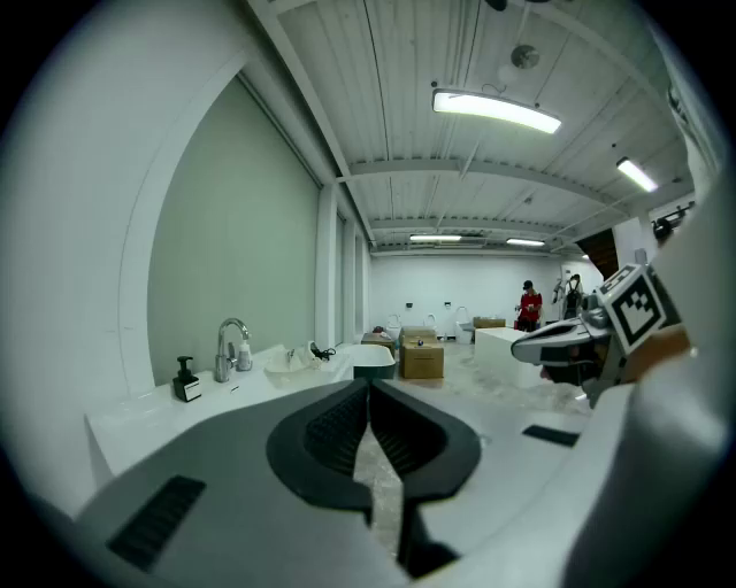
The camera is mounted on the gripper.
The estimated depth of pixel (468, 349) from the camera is 12.4 feet.
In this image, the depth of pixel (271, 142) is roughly 3.4 feet.
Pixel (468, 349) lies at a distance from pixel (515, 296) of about 8.7 feet.
